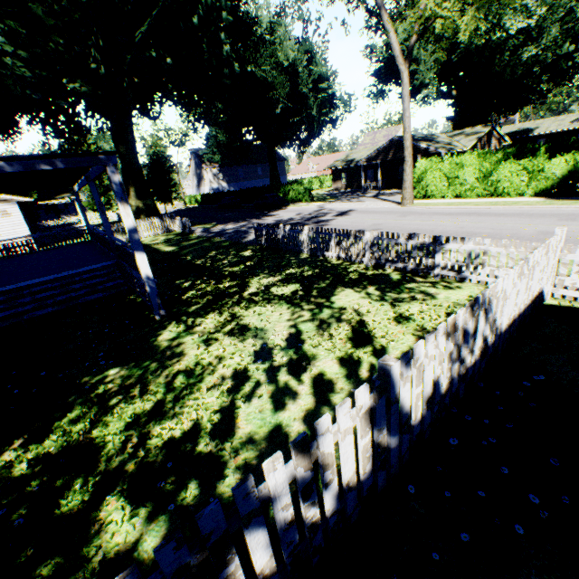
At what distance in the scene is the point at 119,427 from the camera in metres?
4.70

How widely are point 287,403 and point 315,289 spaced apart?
15.9 ft

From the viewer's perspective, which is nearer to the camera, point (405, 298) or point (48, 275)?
point (405, 298)

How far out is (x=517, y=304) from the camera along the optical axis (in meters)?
5.12

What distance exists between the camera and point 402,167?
136 ft

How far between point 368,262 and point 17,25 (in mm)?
26001

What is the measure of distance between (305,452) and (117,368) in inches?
226

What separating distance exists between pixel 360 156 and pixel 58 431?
156 feet

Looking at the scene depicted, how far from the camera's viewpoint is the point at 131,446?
4.27 metres

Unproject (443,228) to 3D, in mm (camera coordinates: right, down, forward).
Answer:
(7655, -3031, 14367)

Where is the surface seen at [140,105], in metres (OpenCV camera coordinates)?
(-9.46, -11.71, 18.41)

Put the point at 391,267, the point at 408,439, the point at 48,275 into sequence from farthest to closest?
the point at 48,275
the point at 391,267
the point at 408,439

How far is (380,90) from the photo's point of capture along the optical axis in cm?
4531

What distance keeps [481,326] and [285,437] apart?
3.22 meters

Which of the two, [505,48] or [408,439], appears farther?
[505,48]

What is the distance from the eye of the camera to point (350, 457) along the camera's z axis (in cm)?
264

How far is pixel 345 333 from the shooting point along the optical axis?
650 centimetres

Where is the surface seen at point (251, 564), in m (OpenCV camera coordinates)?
(-0.36, 2.67, 2.81)

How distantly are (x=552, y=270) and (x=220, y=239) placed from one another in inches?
687

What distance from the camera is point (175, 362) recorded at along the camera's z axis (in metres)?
6.31

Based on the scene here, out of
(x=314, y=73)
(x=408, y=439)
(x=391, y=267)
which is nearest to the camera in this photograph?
(x=408, y=439)

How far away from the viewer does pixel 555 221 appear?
12.9m

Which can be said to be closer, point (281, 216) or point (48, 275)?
point (48, 275)
